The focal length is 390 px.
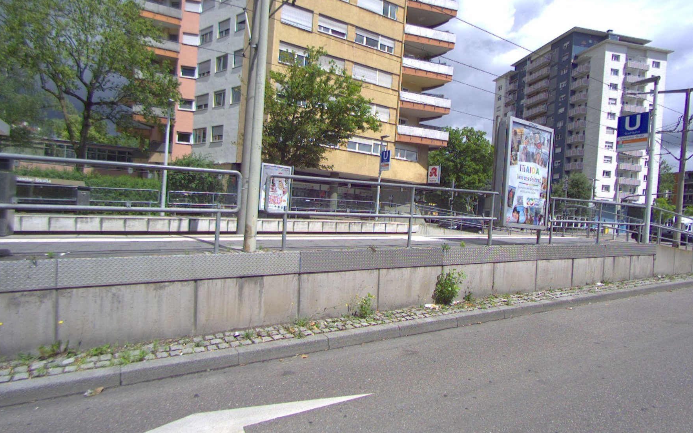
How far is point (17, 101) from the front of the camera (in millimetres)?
28924

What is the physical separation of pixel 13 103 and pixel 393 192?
29.2 metres

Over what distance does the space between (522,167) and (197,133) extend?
32.4 m

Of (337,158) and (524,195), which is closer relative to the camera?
(524,195)

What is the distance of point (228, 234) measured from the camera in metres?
6.10

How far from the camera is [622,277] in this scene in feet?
29.4

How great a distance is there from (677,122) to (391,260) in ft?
91.9

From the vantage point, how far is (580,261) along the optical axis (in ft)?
26.4

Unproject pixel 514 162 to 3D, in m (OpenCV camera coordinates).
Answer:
(2.98, -0.92, 6.88)

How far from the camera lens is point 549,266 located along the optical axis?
24.5 feet

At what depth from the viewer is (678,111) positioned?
64.6 feet

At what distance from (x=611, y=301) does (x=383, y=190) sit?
27.5 meters

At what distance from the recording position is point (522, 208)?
716 centimetres

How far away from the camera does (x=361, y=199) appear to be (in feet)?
121

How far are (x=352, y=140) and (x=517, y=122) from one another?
25.1 metres

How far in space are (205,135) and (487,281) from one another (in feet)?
98.4

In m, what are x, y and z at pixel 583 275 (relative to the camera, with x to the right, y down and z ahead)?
(4.97, 1.20, 8.15)

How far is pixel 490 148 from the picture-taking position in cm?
677

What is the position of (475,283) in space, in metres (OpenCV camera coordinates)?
(2.13, 1.06, 6.40)

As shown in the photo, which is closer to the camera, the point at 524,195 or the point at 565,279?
the point at 524,195

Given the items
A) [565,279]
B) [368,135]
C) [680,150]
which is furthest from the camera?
[368,135]

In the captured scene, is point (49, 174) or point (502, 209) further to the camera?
point (49, 174)

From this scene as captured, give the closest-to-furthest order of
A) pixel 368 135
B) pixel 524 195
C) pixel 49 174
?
1. pixel 524 195
2. pixel 49 174
3. pixel 368 135
